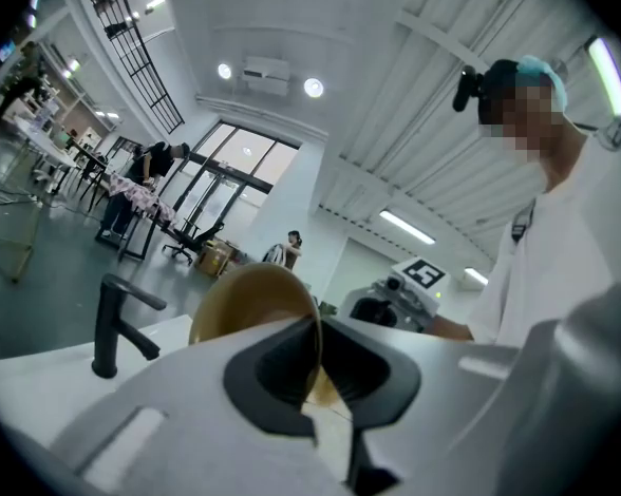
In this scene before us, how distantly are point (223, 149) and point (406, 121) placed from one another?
5573 mm

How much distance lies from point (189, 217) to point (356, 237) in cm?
487.8

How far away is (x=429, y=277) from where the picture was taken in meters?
0.20

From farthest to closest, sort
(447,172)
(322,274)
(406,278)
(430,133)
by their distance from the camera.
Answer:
(322,274)
(447,172)
(430,133)
(406,278)

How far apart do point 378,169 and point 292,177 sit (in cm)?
271.3

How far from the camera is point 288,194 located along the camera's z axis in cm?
415.9

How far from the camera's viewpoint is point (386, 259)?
447.5 centimetres

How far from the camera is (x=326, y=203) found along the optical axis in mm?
3895

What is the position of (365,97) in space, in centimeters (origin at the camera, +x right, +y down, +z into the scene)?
(56.5, -152.2, 117.6)

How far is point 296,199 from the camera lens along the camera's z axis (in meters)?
4.17

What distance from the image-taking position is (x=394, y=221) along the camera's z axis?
2610 millimetres

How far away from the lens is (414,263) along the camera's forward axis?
230 millimetres

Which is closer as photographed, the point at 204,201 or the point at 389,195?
the point at 389,195

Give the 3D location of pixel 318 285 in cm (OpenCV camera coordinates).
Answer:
(20.0, 95.3, 399.6)

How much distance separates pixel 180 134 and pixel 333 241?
6.63 metres

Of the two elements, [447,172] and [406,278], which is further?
[447,172]

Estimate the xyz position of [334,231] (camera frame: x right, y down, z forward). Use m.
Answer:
(0.641, -0.440, 4.234)

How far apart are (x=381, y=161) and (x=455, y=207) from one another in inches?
57.72

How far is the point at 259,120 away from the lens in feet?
14.26

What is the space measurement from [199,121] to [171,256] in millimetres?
5419

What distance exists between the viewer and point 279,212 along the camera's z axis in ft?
13.29

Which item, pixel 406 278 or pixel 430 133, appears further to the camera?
pixel 430 133

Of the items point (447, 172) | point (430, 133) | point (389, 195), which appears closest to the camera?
point (430, 133)
